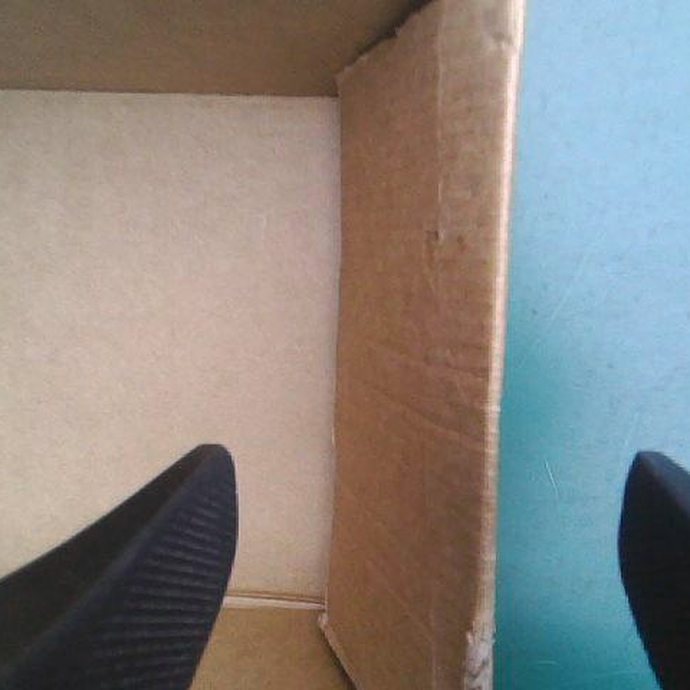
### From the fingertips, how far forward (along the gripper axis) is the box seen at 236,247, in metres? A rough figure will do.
0.14m.

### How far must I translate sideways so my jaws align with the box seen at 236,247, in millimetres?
66mm left, more or less.

